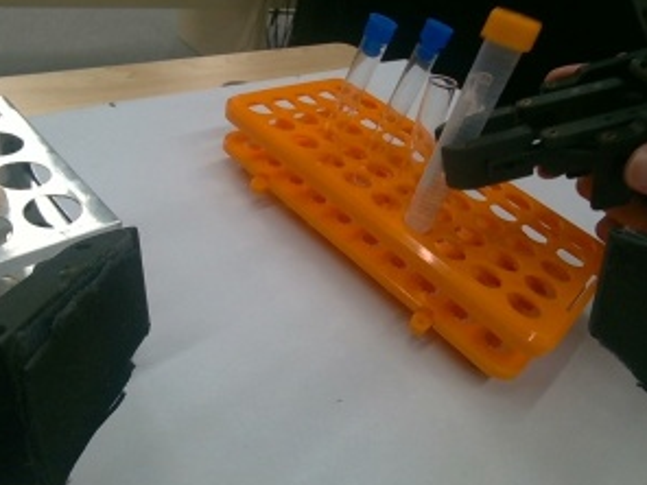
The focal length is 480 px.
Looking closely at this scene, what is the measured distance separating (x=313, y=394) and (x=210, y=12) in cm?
207.9

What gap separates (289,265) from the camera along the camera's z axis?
28.4 centimetres

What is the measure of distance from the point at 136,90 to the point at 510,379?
39.0cm

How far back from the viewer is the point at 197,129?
0.369 metres

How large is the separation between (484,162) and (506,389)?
124 millimetres

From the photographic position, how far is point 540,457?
229 mm

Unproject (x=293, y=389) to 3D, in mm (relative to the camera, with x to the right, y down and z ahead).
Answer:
(-14, 69, 223)

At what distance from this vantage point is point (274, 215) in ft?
1.031

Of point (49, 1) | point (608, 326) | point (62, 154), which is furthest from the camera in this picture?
point (49, 1)

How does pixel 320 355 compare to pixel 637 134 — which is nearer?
pixel 637 134

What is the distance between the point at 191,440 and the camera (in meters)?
0.193

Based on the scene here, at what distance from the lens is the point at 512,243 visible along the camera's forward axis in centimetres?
27.5

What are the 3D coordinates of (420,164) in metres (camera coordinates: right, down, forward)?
(0.064, -0.051, 0.312)

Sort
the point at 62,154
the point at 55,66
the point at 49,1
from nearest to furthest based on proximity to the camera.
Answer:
1. the point at 62,154
2. the point at 49,1
3. the point at 55,66

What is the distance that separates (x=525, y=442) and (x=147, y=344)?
0.189m

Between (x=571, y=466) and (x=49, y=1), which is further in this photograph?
(x=49, y=1)

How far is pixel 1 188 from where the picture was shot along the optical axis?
0.166 meters

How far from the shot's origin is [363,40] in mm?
269

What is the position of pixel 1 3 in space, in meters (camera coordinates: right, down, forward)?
(-0.875, -0.650, 1.262)

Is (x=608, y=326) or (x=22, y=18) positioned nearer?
(x=608, y=326)

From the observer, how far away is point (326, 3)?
4.600 feet

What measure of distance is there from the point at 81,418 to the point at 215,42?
2172 mm

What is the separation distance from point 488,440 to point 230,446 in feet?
0.402
